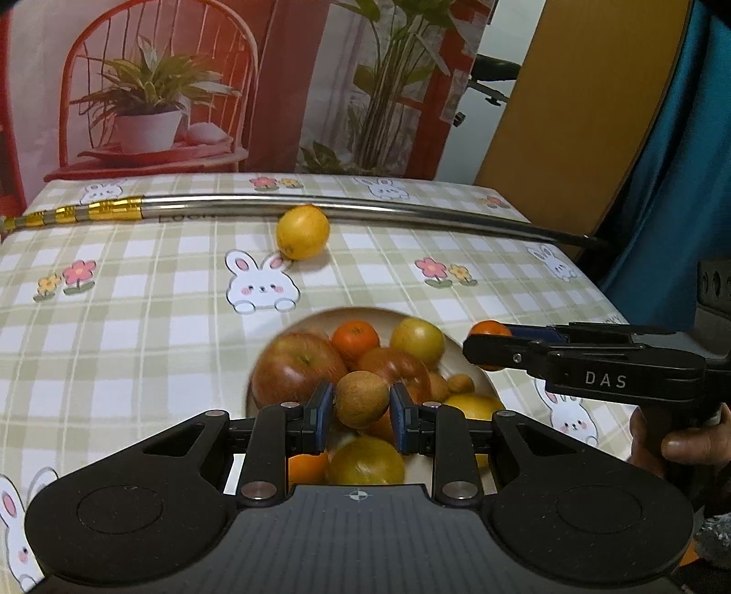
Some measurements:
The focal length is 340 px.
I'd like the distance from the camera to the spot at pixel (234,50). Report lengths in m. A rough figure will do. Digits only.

0.47

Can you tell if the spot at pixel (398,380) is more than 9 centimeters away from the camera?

yes

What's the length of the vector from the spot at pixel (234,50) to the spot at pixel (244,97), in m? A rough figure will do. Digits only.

0.11

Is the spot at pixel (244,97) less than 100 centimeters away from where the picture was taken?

yes

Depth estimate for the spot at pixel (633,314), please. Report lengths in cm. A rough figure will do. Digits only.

50

